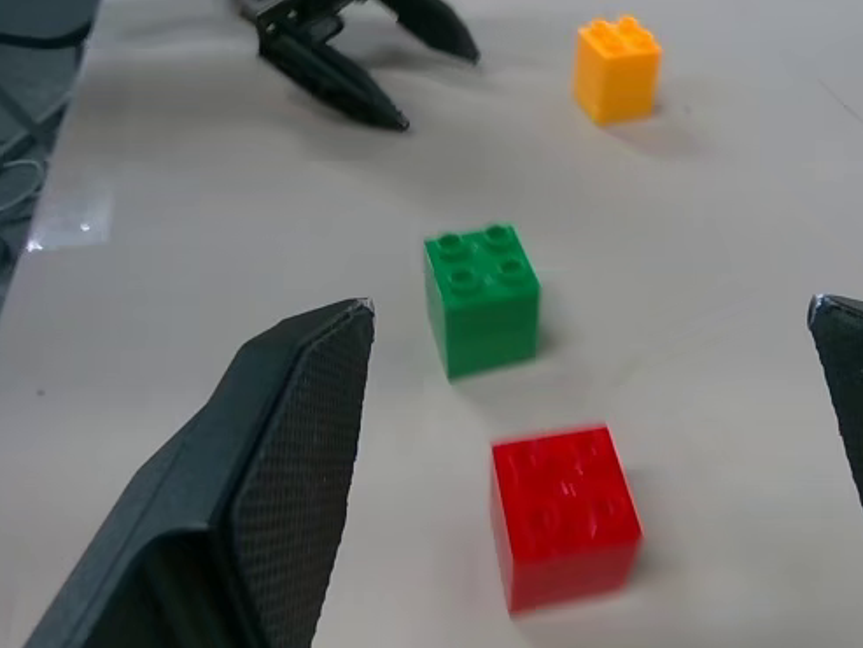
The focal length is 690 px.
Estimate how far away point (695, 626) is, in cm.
18.0
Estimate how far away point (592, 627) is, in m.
0.180
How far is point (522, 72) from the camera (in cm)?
36.5
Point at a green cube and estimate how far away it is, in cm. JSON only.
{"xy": [484, 284], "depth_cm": 21.8}
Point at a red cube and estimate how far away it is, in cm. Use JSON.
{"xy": [564, 515], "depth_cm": 16.7}
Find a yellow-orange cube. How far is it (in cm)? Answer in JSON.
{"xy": [618, 53], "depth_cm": 32.2}
